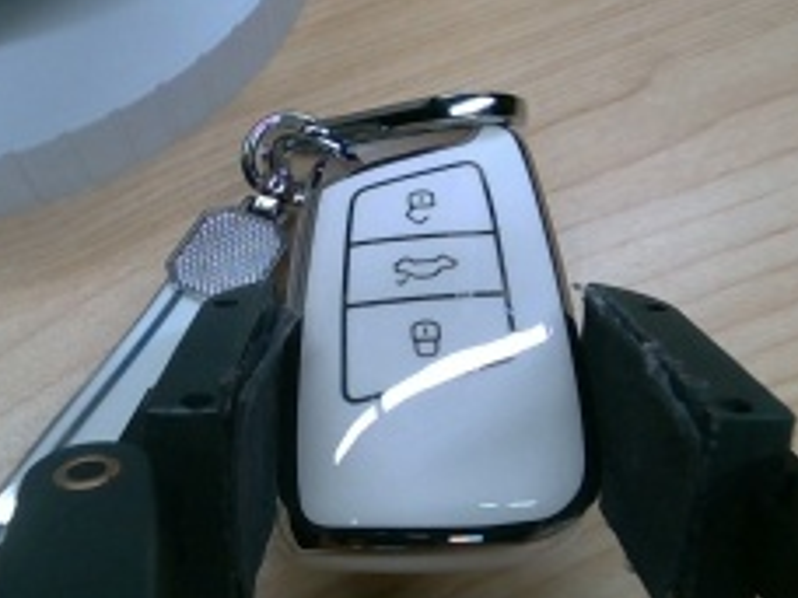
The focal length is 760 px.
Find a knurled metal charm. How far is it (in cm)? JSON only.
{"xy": [218, 253], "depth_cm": 12.4}
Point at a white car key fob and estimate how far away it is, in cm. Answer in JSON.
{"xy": [439, 358], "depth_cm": 8.5}
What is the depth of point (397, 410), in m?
0.083
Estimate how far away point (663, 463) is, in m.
0.074
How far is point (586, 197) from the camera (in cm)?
14.8
